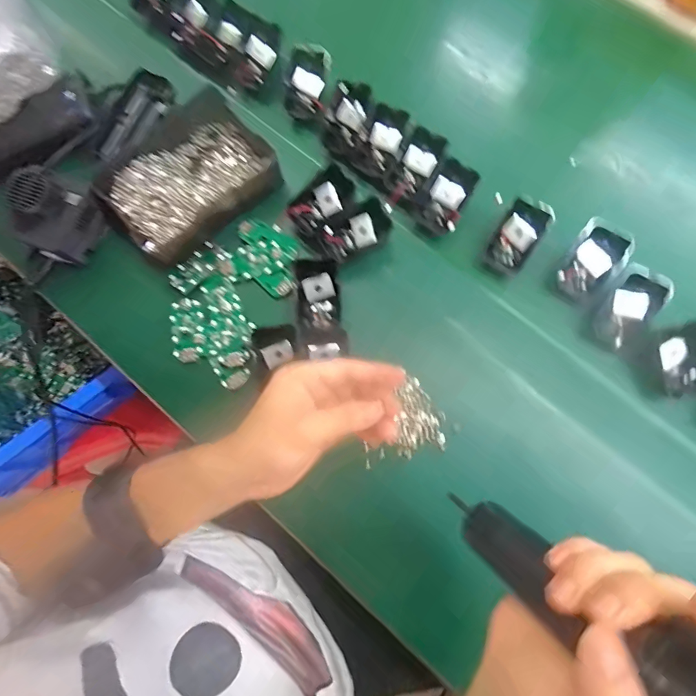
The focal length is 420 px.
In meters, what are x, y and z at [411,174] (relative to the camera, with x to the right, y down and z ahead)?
(0.068, -0.184, 0.450)

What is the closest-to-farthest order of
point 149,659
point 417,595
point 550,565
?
1. point 550,565
2. point 149,659
3. point 417,595

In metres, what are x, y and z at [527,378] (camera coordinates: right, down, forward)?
(0.188, 0.032, 0.440)

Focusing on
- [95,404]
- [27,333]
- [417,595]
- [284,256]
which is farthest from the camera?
[27,333]

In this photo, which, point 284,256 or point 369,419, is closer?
point 369,419

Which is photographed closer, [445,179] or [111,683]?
[111,683]

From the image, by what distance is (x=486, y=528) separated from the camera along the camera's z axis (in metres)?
0.268

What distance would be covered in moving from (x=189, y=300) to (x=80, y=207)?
0.139m

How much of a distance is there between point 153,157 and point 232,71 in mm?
143

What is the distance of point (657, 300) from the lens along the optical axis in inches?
15.20

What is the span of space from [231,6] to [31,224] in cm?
33.3

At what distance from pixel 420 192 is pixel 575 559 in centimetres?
35.5

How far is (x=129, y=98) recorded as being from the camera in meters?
0.454

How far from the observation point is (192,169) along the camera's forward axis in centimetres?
46.4

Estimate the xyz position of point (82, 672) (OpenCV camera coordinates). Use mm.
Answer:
(-147, 180, 232)

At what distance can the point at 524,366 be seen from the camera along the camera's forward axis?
44.3 centimetres

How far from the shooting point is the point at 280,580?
0.398m

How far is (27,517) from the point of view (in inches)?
12.11

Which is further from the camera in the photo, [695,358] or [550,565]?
[695,358]

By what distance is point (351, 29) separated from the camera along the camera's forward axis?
2.908 feet

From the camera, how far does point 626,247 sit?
392 millimetres

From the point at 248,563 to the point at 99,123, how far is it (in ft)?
1.562

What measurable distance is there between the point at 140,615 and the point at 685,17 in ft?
2.617
